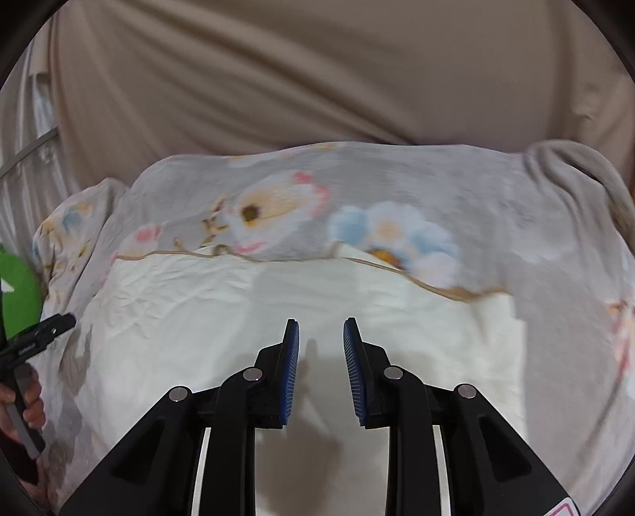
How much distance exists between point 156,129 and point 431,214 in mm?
663

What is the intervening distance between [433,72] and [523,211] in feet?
0.897

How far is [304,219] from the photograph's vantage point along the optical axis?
342 mm

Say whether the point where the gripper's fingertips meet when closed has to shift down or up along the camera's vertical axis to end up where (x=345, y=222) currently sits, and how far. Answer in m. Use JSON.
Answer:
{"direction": "up", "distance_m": 0.095}

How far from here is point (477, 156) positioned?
353 mm

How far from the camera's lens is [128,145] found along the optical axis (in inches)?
19.45

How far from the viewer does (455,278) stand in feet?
0.812

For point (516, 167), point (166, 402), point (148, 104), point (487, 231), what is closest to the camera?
point (166, 402)

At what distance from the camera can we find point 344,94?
14.25 inches

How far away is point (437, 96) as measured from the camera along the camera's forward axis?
325 millimetres

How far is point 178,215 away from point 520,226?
60.4 centimetres

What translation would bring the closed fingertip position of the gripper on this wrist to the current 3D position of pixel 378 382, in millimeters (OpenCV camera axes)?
(19, 3, -53)

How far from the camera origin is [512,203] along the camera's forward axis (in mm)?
280

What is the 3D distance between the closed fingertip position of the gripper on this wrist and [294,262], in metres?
0.148

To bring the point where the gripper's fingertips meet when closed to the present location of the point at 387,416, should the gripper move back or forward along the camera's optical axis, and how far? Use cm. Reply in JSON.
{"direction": "back", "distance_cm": 6.5}

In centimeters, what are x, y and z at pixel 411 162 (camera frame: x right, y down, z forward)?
(16.1, -18.2, 38.3)

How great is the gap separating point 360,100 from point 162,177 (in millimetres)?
484

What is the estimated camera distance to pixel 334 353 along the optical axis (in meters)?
0.188

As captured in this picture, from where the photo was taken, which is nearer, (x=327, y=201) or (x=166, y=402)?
(x=166, y=402)

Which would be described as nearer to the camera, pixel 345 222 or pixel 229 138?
pixel 345 222

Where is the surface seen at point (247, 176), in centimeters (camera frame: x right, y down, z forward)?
(-14.7, -18.4, 46.5)

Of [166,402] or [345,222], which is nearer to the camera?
[166,402]

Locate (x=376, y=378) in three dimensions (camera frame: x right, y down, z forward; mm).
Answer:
(20, 39, 79)

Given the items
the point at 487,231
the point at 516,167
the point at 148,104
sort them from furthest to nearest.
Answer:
1. the point at 148,104
2. the point at 516,167
3. the point at 487,231

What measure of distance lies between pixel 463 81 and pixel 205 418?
1.708ft

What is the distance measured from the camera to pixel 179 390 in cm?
6.4

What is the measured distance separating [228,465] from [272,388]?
1.37 inches
